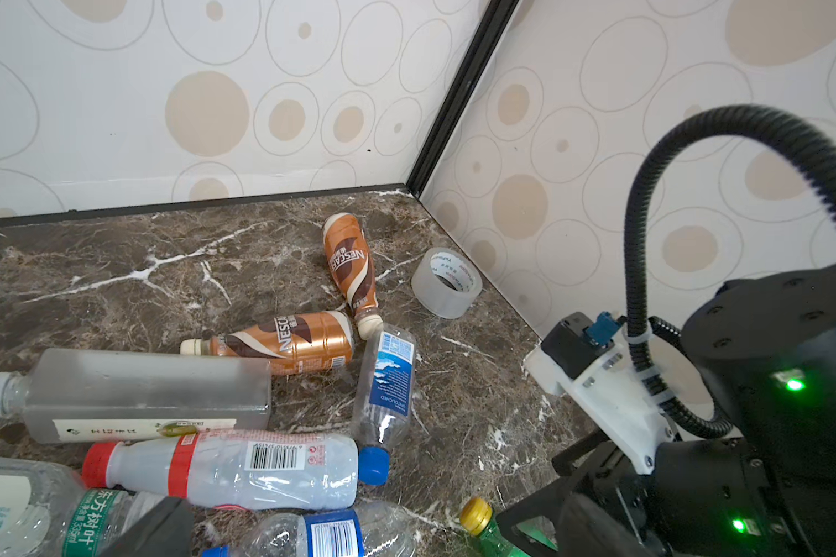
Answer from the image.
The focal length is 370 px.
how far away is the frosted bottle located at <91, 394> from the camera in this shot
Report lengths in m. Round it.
Approx. 0.28 meters.

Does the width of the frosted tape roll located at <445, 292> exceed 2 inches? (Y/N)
Y.

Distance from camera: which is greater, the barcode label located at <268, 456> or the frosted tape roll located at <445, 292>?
The frosted tape roll.

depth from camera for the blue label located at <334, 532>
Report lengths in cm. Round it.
Approx. 28 centimeters.

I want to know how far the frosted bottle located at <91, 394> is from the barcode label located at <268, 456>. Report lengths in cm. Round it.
Approx. 14 centimeters.

